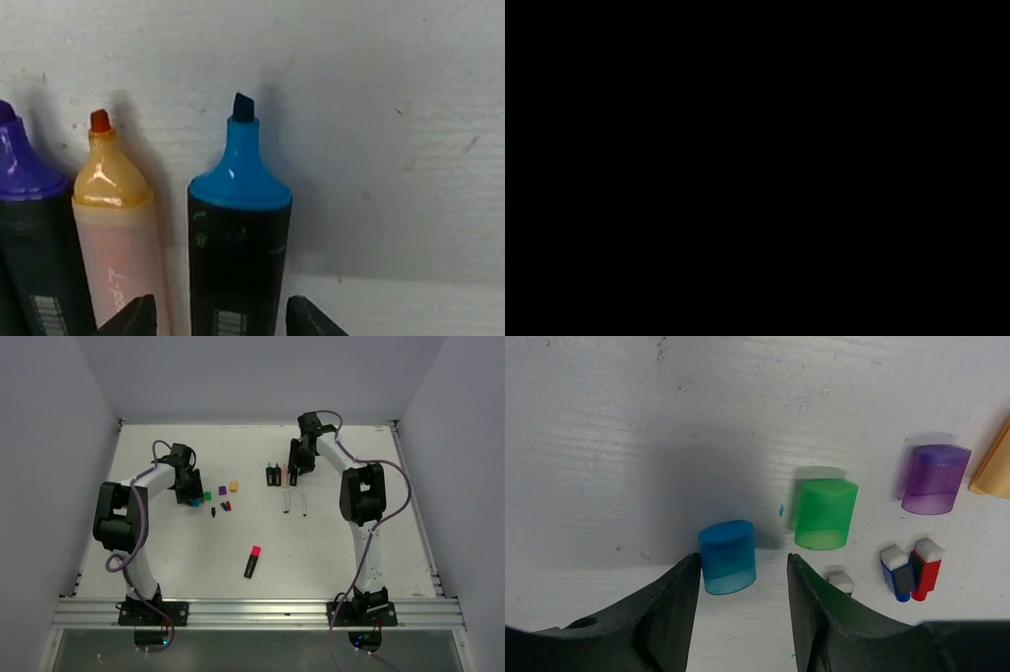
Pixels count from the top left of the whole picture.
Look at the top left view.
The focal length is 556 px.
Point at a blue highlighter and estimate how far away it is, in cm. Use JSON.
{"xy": [240, 273], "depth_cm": 14.9}
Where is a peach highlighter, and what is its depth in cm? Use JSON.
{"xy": [123, 252], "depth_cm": 15.8}
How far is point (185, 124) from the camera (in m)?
0.151
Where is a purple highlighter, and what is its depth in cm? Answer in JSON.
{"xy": [38, 259], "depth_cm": 16.4}
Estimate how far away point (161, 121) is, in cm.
15.2
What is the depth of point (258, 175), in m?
0.139
